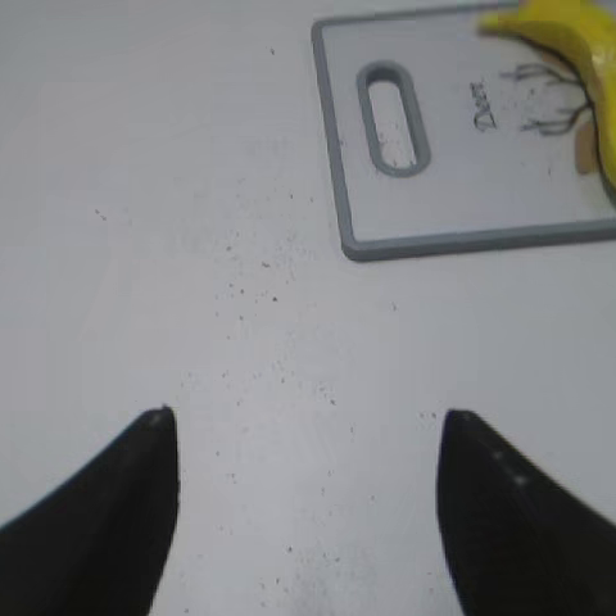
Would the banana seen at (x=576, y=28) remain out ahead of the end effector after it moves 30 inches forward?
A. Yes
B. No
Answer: B
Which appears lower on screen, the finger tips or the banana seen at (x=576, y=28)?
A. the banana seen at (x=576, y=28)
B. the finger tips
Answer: B
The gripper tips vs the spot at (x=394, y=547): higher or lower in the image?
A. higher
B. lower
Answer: A
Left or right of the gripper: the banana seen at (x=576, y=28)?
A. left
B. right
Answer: B
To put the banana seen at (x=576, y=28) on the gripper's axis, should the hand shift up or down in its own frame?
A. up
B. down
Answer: A
